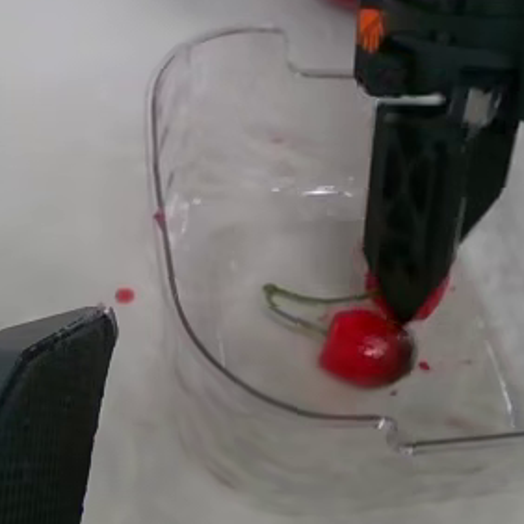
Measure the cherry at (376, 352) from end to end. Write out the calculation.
Real span ≈ 3.1 cm
Endpoints: (328, 332), (410, 367)
Span in the image = √((410 − 328)² + (367 − 332)²) = 89 px
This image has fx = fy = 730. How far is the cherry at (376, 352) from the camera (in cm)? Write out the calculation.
Distance = focal length × real span / span in the image = 730 × 3.1 / 89 = 25.4 cm
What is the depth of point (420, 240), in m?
0.23
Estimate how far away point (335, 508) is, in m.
0.23
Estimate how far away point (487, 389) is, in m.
0.27
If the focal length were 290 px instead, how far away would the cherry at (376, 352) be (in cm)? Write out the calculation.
Distance = focal length × real span / span in the image = 290 × 3.1 / 89 = 10.1 cm
